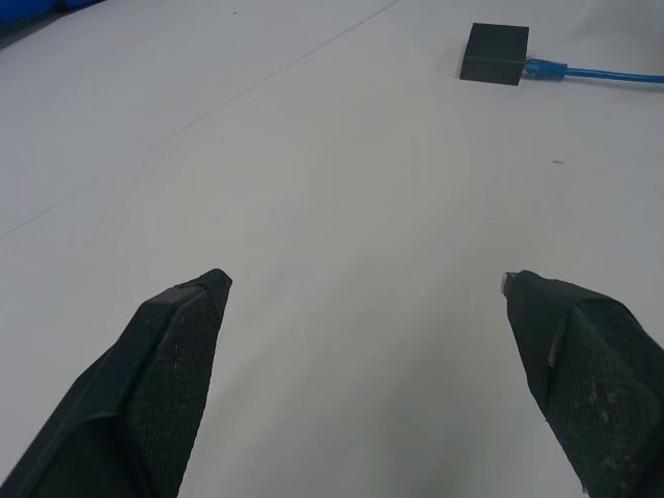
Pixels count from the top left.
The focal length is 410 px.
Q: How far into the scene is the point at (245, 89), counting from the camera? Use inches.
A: 12.6 inches
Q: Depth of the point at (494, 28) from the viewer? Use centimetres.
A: 30.9 centimetres
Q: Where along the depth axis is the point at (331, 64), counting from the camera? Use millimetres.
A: 329 millimetres
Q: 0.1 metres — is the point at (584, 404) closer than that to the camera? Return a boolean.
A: true
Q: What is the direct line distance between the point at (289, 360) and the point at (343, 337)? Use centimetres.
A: 2.4 centimetres
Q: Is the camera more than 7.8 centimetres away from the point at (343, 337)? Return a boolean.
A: true
